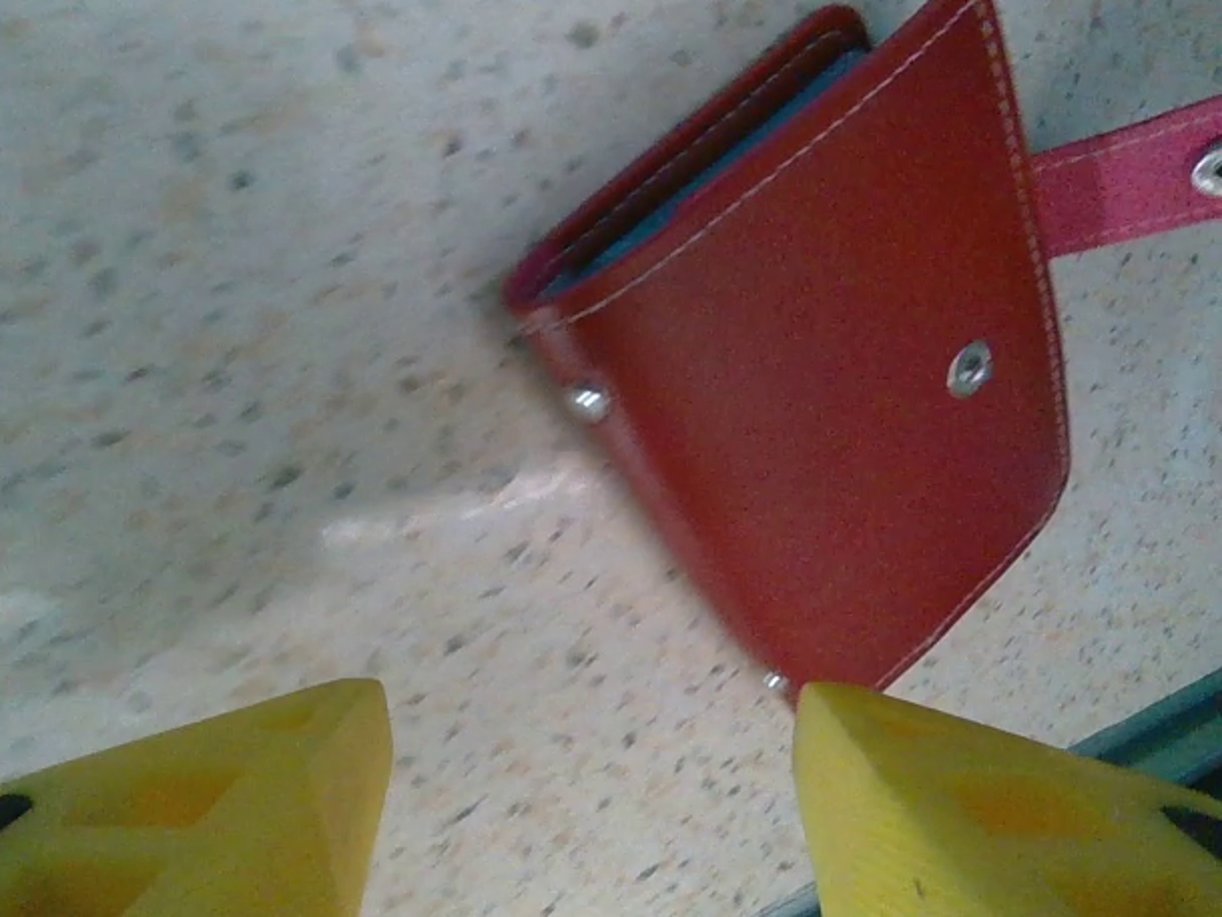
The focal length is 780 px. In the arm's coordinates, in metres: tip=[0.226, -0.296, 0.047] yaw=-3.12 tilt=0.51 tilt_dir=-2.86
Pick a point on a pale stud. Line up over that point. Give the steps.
Pale stud: at (968, 370)
Going straight down, the gripper lands at: (484, 584)
Gap right in the image ≈ 0.079 m
Gap up in the image ≈ 0.030 m
Image right, in the arm's axes = (cos(yaw), sin(yaw)) = (cos(-3.12), sin(-3.12)) = (-1.000, -0.022)
Image up, in the arm's axes = (-sin(yaw), cos(yaw)) = (0.022, -1.000)
Move = gap right × image right + gap up × image up = 0.079 × (-1.000, -0.022) + 0.030 × (0.022, -1.000) = (-0.078, -0.032) m
New position = tip + move = (0.226, -0.296) + (-0.078, -0.032) = (0.148, -0.328) m
Length of the move = √((-0.078)² + (-0.032)²) = 0.084 m
Lined up to begin with (within 0.02 m)? 0.084 ≥ 0.02, so no
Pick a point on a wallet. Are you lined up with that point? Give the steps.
Wallet: at (821, 356)
Going straight down, the gripper lands at: (484, 584)
Gap right in the image ≈ 0.046 m
Gap up in the image ≈ 0.036 m
Image right, in the arm's axes = (cos(yaw), sin(yaw)) = (cos(-3.12), sin(-3.12)) = (-1.000, -0.022)
Image up, in the arm's axes = (-sin(yaw), cos(yaw)) = (0.022, -1.000)
Move = gap right × image right + gap up × image up = 0.046 × (-1.000, -0.022) + 0.036 × (0.022, -1.000) = (-0.045, -0.037) m
New position = tip + move = (0.226, -0.296) + (-0.045, -0.037) = (0.181, -0.333) m
Length of the move = √((-0.045)² + (-0.037)²) = 0.058 m
Lined up (within 0.02 m)? 0.058 ≥ 0.02, so no
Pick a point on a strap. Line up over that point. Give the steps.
Strap: at (1142, 165)
Going straight down, the gripper lands at: (484, 584)
Gap right in the image ≈ 0.104 m
Gap up in the image ≈ 0.062 m
Image right, in the arm's axes = (cos(yaw), sin(yaw)) = (cos(-3.12), sin(-3.12)) = (-1.000, -0.022)
Image up, in the arm's axes = (-sin(yaw), cos(yaw)) = (0.022, -1.000)
Move = gap right × image right + gap up × image up = 0.104 × (-1.000, -0.022) + 0.062 × (0.022, -1.000) = (-0.103, -0.064) m
New position = tip + move = (0.226, -0.296) + (-0.103, -0.064) = (0.123, -0.360) m
Length of the move = √((-0.103)² + (-0.064)²) = 0.121 m
Lined up to begin with (within 0.02 m)? 0.121 ≥ 0.02, so no
